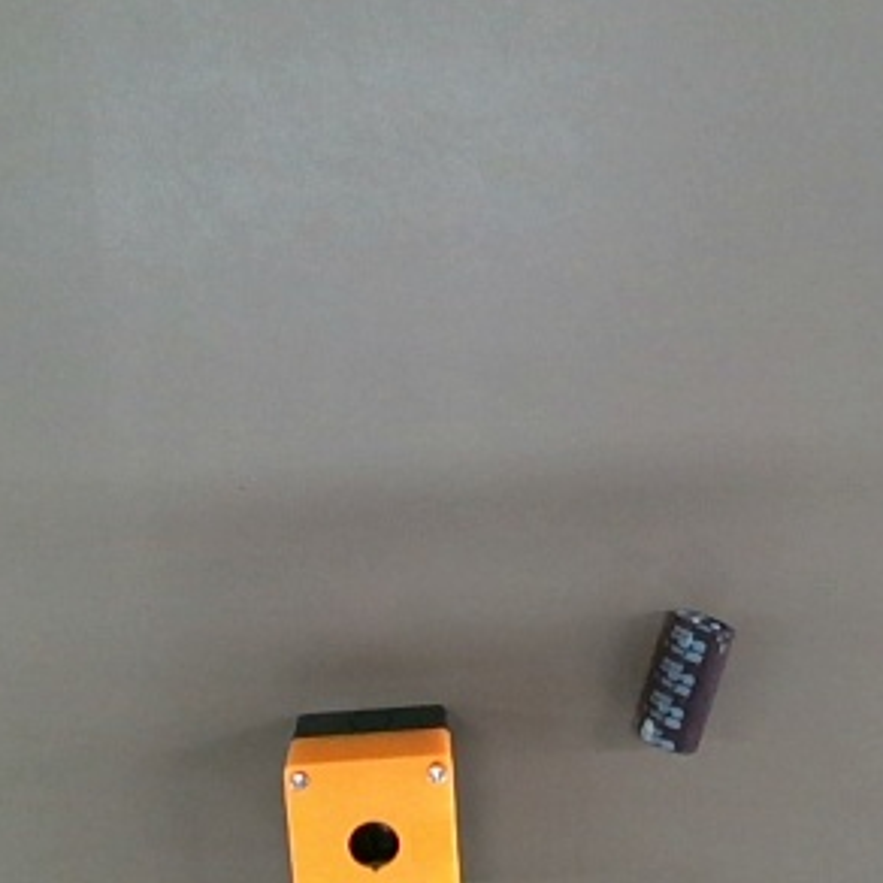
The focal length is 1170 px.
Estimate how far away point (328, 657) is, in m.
0.552
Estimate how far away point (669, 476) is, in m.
0.546
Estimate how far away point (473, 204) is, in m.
0.517
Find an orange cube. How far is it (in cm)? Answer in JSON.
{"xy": [373, 830], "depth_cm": 51.6}
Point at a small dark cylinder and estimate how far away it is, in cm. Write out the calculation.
Position in the image: (684, 684)
Edge pixels: (660, 747), (704, 615)
Apparent size = √((704 - 660)² + (747 - 615)²) = 139 px
Physical size ≈ 6.6 cm
Distance = focal length × physical size / apparent size = 1170 × 6.6 / 139 = 55.6 cm
